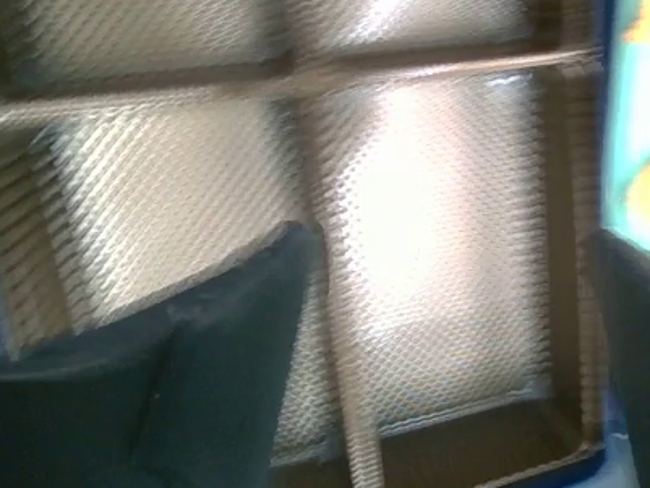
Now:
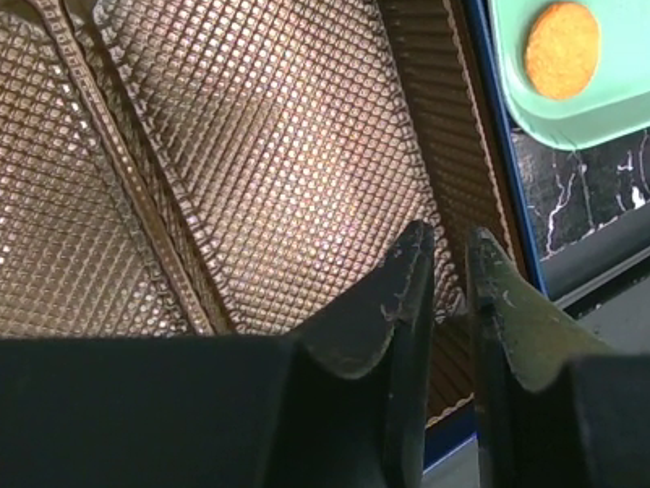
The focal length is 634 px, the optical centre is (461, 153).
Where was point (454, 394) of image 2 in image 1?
[515, 469]
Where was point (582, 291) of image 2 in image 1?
hidden
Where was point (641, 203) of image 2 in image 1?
out of view
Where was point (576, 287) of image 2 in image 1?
hidden
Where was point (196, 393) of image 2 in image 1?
on the gripper
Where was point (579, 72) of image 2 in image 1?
out of view
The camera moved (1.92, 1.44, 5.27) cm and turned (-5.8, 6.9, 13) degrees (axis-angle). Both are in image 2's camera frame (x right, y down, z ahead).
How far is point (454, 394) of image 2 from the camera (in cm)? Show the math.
Same point in image 1: (515, 469)
Lens distortion: small
Corrected for the turn = (515, 469) rotated by (5.8, -6.9, -13) degrees = (498, 380)
Disparity in x = 498 - 454 = 44 px
Pixels from centre = 498 - 461 = 37 px
Depth = (focal length * move right - pixels from centre * move ahead) / disparity = (634 * 1.92 - 37 * 5.27) / 44 = (1217.28 - 194.99) / 44 = 1022.29 / 44 = 23.2 cm
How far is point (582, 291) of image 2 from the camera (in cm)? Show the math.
Same point in image 1: hidden, so can't triangulate
Estimated depth ≈ 34.6 cm
